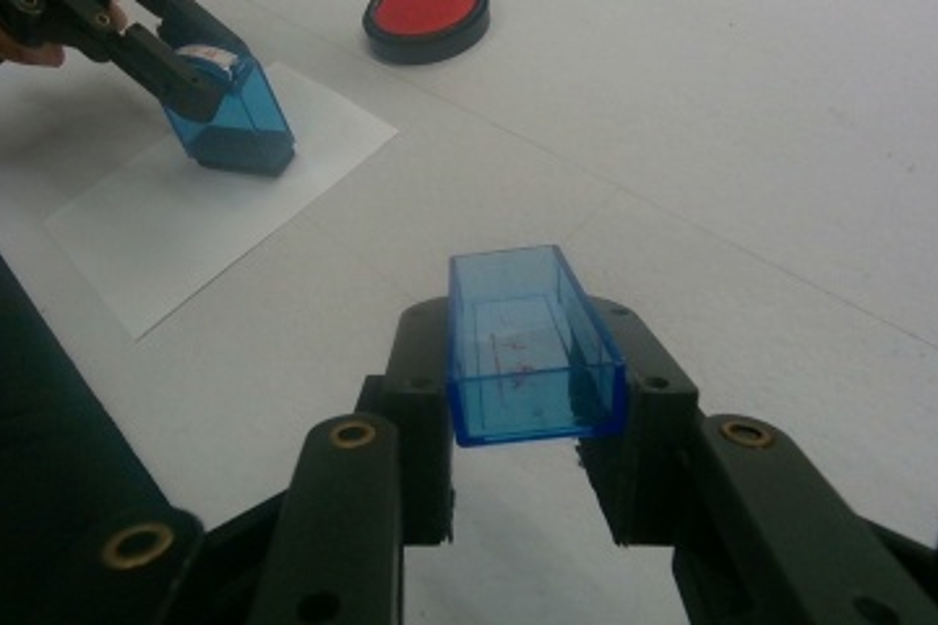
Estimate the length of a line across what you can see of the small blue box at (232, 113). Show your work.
Actual size: about 5.4 cm
Endpoints: (221, 167), (246, 52)
Size in pixels = sqrt((246 - 221)^2 + (167 - 52)^2) = 118 px
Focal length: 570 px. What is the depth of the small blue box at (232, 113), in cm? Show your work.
Depth = focal length * actual size / size in pixels = 570 * 5.4 / 118 = 26.1 cm
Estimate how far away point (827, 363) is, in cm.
17.7
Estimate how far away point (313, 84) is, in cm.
29.9
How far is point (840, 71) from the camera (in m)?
0.246
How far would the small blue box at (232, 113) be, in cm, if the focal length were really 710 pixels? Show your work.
Depth = focal length * actual size / size in pixels = 710 * 5.4 / 118 = 32.5 cm
